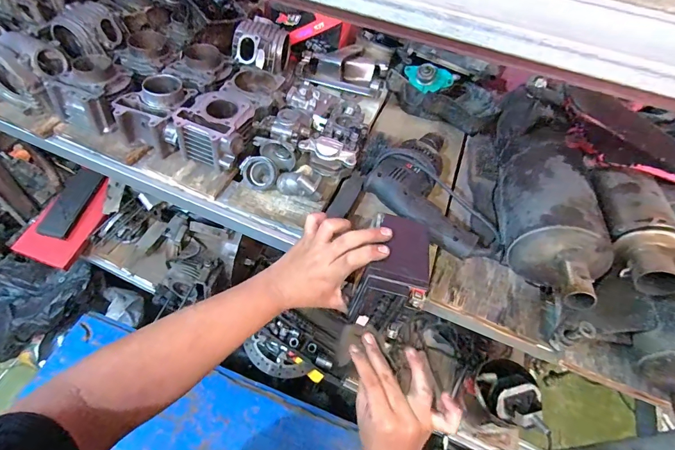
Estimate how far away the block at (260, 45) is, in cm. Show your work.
Edge pixels: (232, 45), (290, 45)
Actual size ≈ 12.1 cm
Size in the image = 290 - 232 = 58 px
Focal length ≈ 370 px
Distance = focal length · actual size / size in the image = 370 · 12.1 / 58 = 77.2 cm
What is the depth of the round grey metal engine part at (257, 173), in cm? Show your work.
Edge pixels: (240, 173), (279, 173)
Actual size ≈ 6.4 cm
Size in the image = 279 - 240 = 39 px
Distance = focal length · actual size / size in the image = 370 · 6.4 / 39 = 60.7 cm
